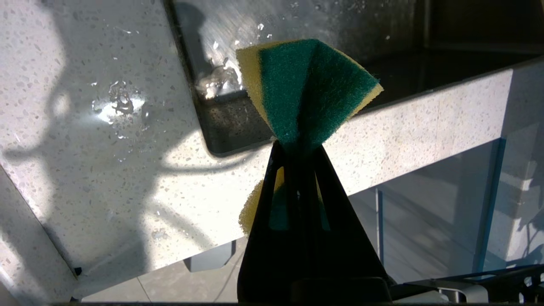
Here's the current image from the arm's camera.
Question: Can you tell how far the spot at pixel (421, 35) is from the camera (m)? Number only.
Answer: 0.545

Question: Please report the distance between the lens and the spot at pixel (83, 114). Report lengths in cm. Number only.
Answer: 22.7

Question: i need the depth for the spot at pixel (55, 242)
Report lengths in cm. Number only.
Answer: 25.5

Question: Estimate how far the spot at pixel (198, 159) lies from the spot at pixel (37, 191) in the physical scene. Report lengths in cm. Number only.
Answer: 13.6

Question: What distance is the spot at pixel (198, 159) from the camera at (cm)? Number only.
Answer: 27.0

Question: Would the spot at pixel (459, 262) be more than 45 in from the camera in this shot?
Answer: no

